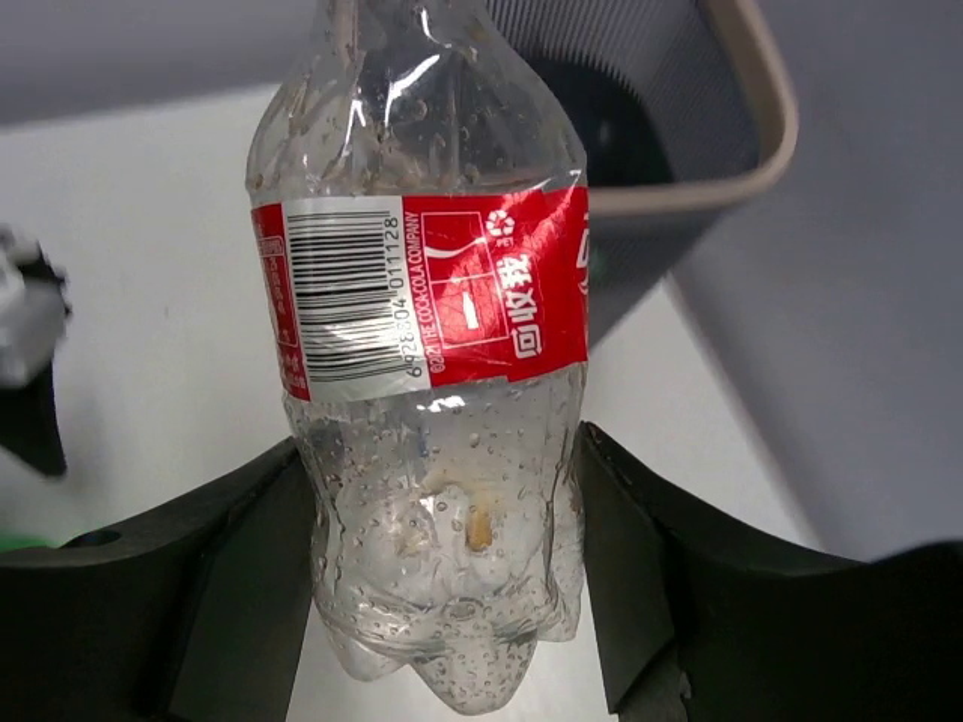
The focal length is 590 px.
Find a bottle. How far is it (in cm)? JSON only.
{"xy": [419, 194], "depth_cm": 9.4}
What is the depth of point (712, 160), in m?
0.384
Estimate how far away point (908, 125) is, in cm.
39.3
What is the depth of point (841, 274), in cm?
47.1
